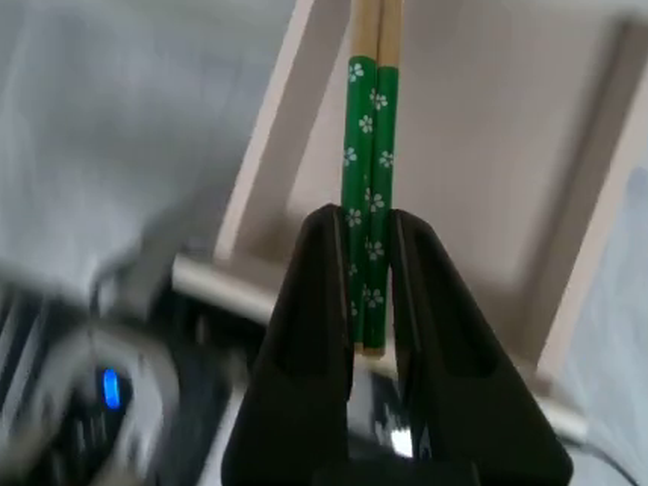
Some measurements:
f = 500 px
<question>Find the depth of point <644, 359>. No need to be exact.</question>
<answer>roughly 0.85 metres</answer>
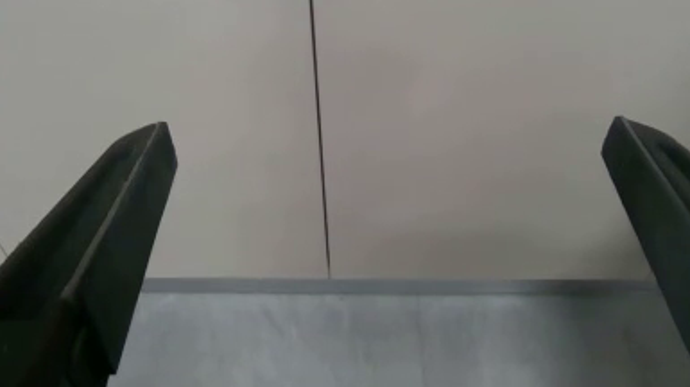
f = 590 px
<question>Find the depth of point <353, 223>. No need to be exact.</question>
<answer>roughly 0.63 metres</answer>
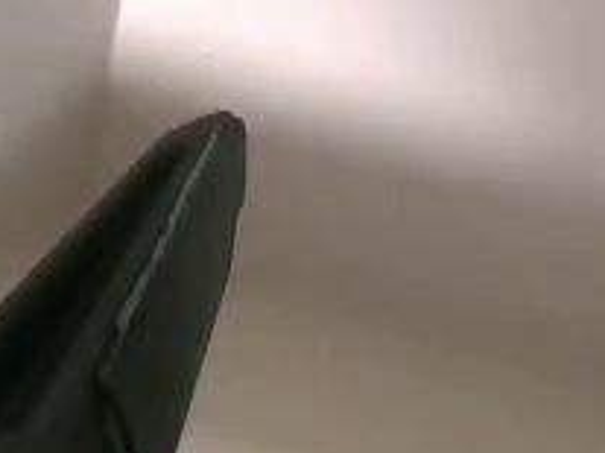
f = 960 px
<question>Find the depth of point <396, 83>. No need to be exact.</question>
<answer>roughly 0.37 metres</answer>
